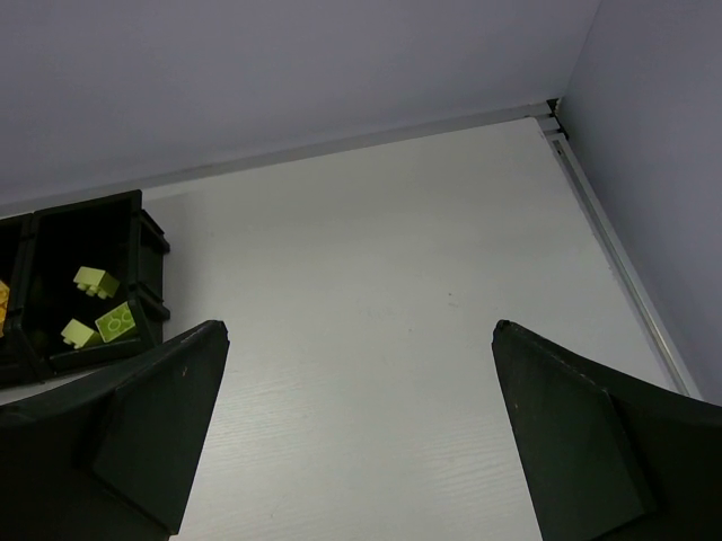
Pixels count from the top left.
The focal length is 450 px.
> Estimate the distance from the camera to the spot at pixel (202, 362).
13.1 cm.
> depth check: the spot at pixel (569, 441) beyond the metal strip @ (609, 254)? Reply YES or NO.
NO.
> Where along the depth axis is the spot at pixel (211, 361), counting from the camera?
13.9 cm.
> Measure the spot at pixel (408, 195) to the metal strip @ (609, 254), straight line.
23.8 cm.
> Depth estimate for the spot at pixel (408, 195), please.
54.3 cm.
